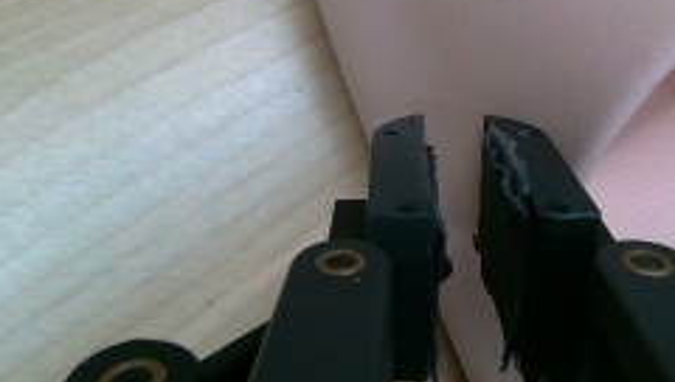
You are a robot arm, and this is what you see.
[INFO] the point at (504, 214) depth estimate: 8.3 cm
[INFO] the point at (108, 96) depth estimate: 12.8 cm
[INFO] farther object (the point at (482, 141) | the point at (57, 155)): The point at (57, 155)
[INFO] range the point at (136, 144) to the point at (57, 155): 1.4 cm
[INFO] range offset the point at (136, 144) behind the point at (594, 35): 4.2 cm
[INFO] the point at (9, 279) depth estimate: 11.7 cm
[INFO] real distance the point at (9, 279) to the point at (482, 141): 8.8 cm
